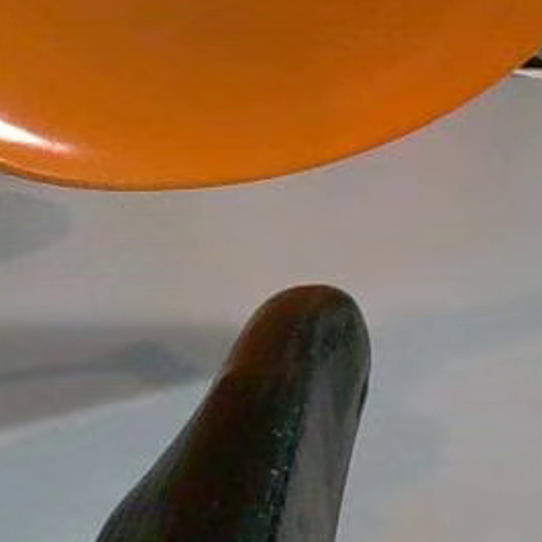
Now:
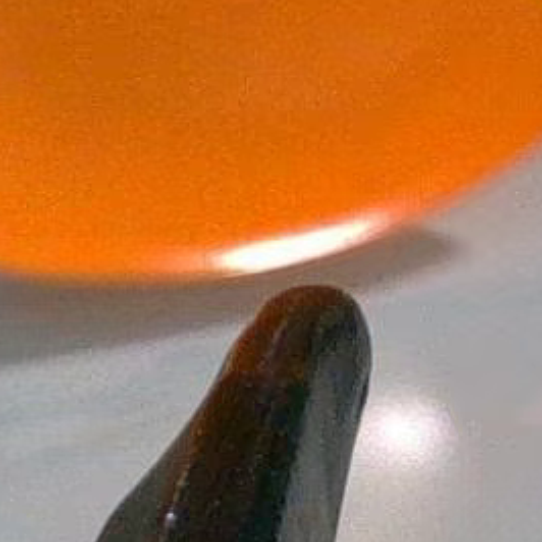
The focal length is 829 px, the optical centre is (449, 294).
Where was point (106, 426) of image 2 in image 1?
out of view
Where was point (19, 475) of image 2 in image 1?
out of view
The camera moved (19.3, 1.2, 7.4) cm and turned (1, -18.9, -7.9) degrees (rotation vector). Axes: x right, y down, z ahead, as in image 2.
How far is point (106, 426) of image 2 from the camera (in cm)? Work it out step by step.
Match in image 1: out of view, so can't triangulate
Depth by eye ≈ 18.2 cm
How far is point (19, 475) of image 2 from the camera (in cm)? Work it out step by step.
Match in image 1: out of view, so can't triangulate
Depth by eye ≈ 16.4 cm
